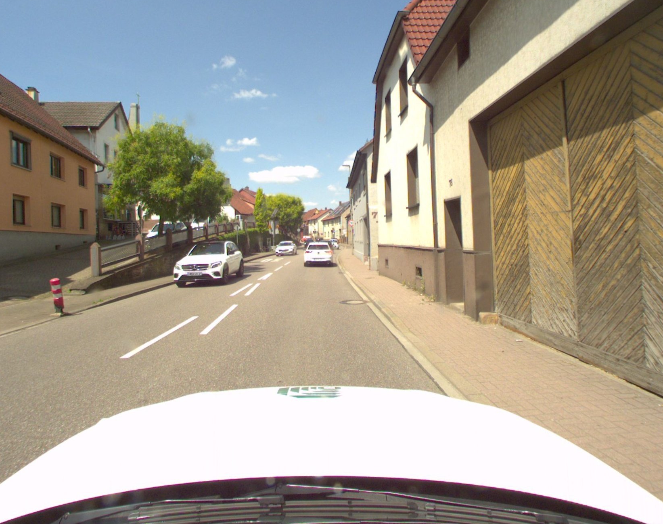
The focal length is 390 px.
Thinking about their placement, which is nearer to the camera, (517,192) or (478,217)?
(517,192)

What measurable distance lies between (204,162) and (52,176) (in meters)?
7.85

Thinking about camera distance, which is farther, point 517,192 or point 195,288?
point 195,288

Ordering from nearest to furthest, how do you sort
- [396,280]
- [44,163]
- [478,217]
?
1. [478,217]
2. [396,280]
3. [44,163]

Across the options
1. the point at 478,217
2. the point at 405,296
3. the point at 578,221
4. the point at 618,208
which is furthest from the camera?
the point at 405,296

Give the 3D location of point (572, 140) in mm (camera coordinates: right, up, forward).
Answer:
(2821, 1430, 4764)

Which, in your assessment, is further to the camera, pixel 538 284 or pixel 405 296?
pixel 405 296

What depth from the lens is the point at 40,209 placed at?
17837 mm

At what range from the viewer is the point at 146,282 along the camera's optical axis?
1488 centimetres

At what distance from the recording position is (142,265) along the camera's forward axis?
1550 cm

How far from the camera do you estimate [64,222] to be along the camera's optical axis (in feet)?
67.3

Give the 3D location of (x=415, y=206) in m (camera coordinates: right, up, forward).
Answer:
(2.32, 1.57, 11.20)

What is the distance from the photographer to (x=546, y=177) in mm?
5318

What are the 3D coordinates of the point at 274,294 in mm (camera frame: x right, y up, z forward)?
(-1683, -928, 11287)

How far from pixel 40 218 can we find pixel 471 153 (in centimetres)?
1980

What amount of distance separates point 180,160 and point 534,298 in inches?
617

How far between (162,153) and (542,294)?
657 inches

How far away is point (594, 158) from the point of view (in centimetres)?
444

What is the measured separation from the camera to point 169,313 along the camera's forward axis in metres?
8.42

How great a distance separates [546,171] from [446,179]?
281cm

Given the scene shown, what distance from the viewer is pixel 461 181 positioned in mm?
7244

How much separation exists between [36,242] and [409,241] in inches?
684

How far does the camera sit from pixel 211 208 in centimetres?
2094
